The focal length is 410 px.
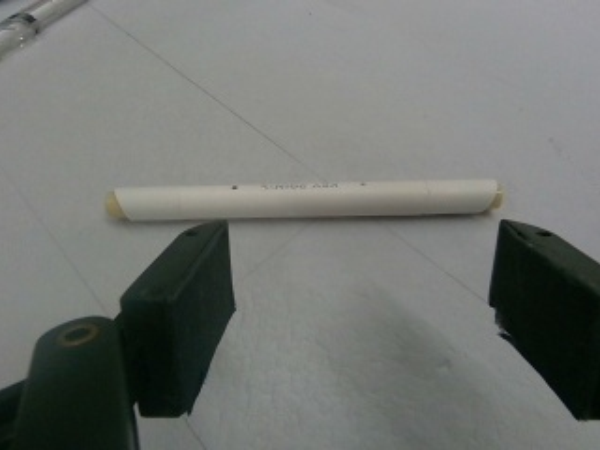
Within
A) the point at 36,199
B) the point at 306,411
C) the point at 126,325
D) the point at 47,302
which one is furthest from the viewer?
the point at 36,199

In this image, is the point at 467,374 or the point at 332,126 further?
the point at 332,126

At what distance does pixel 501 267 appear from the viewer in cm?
9.0

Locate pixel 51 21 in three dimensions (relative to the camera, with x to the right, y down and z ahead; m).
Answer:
(-0.150, -0.124, 0.255)

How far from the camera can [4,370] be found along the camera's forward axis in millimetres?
134

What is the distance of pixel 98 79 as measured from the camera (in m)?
0.22

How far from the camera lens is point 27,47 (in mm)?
241

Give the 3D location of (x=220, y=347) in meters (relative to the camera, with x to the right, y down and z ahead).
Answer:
(-0.026, 0.040, 0.134)

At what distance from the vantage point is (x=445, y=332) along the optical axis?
131mm

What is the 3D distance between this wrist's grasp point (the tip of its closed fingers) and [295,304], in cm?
3.8

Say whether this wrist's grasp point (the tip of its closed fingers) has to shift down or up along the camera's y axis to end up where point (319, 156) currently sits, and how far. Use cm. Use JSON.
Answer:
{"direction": "up", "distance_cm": 3.8}

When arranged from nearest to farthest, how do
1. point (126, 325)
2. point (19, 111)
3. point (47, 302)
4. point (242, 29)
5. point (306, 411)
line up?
point (126, 325) < point (306, 411) < point (47, 302) < point (19, 111) < point (242, 29)

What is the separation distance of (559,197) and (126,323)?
0.535 ft

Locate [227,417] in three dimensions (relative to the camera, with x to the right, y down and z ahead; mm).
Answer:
(-21, 57, 122)

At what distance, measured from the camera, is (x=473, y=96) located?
19.4cm

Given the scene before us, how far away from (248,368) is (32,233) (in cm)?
10.4

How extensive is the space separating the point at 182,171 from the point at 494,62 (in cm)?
16.8

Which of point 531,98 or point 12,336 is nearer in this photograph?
point 12,336

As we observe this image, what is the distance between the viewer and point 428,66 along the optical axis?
8.22 inches

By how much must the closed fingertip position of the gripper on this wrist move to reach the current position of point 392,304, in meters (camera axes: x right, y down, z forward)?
(0.016, 0.019, 0.026)

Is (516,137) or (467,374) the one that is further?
(516,137)

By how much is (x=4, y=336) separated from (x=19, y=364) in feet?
0.04

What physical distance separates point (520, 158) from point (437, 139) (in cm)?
3.6

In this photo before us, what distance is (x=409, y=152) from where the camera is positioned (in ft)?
0.58

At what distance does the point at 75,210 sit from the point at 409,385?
0.472 ft

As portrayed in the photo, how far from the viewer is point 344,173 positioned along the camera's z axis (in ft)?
0.56

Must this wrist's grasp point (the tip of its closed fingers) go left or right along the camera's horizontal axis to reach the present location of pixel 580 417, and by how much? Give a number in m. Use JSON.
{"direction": "right", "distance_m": 0.034}
